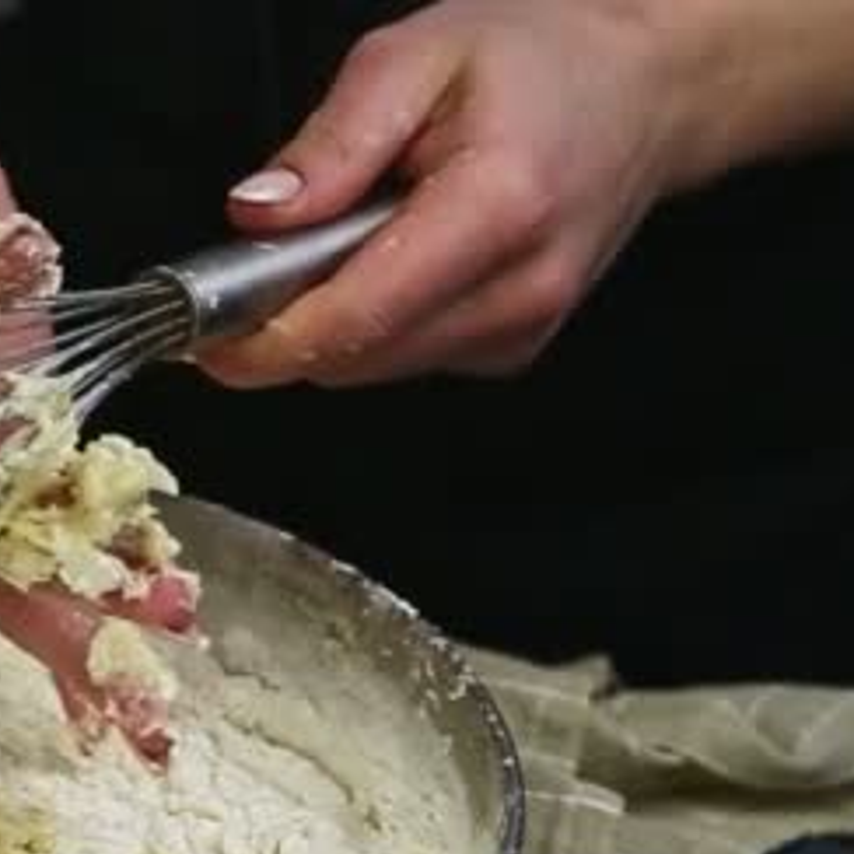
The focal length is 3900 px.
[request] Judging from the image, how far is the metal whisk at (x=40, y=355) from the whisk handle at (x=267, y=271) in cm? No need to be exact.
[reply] 6 centimeters
